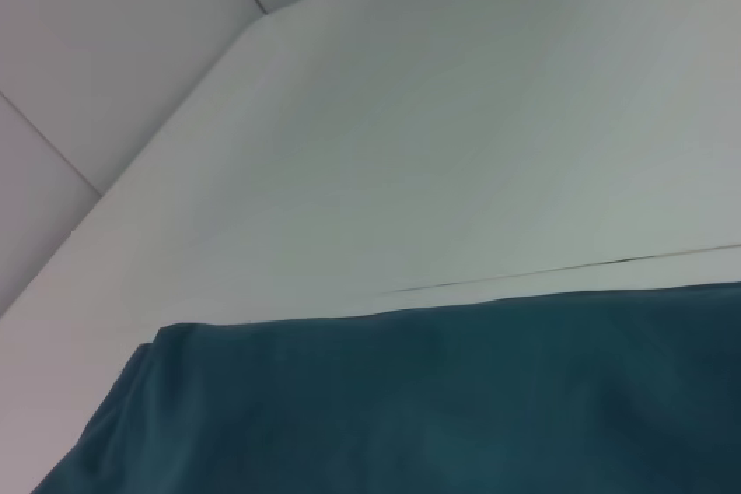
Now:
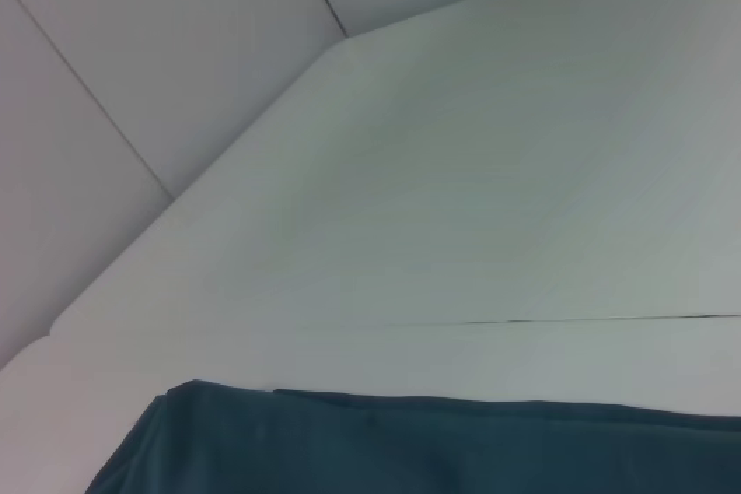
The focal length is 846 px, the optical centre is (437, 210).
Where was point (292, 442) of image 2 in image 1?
[233, 429]
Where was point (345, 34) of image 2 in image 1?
[263, 10]
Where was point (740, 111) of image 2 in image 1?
[648, 55]
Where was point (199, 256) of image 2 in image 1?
[131, 252]
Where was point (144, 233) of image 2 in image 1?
[74, 233]
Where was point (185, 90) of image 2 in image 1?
[101, 83]
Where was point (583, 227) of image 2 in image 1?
[505, 184]
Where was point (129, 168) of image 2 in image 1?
[51, 169]
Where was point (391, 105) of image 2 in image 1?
[313, 80]
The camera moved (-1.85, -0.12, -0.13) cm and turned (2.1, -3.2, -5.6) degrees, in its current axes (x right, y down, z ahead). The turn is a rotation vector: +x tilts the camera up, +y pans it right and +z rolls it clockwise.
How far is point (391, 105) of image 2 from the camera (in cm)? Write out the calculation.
In image 1: (313, 80)
Lens distortion: small
With the camera's turn undone = (313, 80) rotated by (-2.1, 3.2, 5.6) degrees = (373, 103)
Shift in x = 373 - 391 = -18 px
Pixels from centre = 373 - 437 = -64 px
Depth = (focal length * move right - pixels from centre * move ahead) / shift = (846 * (-1.85) - (-64) * (-0.13)) / (-18) = (-1565.1 - 8.32) / (-18) = -1573.42 / (-18) = 87.4 cm
